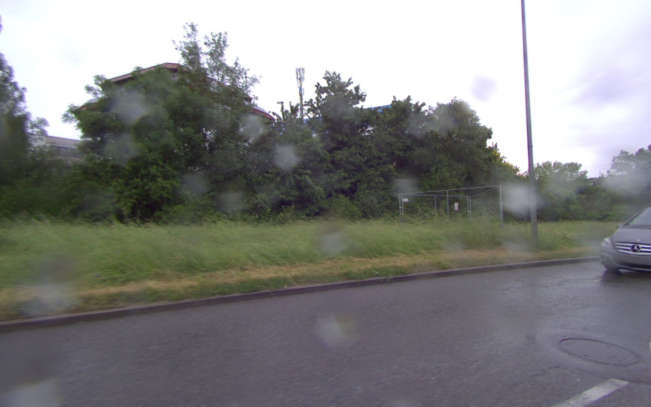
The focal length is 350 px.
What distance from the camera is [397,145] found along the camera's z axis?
87.9 ft

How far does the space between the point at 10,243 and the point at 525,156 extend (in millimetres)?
12362

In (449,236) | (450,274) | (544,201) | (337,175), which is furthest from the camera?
(544,201)

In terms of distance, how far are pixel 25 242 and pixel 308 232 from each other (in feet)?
18.2

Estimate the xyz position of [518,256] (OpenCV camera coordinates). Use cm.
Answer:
(492, 129, 876)

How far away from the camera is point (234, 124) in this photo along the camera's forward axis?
79.2 feet

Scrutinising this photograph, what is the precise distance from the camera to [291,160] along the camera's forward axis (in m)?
19.7

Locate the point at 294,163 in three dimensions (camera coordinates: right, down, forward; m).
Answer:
(-1.72, -2.20, 19.82)

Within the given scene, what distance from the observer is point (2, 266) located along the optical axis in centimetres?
520

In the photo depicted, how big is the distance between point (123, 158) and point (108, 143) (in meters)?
0.90

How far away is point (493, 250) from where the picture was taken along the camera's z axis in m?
9.03

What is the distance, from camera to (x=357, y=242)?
809cm

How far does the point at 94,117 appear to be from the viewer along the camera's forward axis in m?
17.0

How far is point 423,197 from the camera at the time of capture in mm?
24492

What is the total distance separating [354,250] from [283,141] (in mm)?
16007

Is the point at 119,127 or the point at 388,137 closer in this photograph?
the point at 119,127

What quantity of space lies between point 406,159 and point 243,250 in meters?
23.3

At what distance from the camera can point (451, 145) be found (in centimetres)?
2560

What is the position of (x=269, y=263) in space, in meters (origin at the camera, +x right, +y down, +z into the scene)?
(-1.10, 1.13, 6.82)

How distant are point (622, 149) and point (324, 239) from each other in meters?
64.1

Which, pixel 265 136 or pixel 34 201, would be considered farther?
pixel 265 136

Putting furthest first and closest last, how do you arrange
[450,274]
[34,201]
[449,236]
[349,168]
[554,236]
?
[349,168] → [34,201] → [554,236] → [449,236] → [450,274]

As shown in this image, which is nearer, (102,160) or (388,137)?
(102,160)
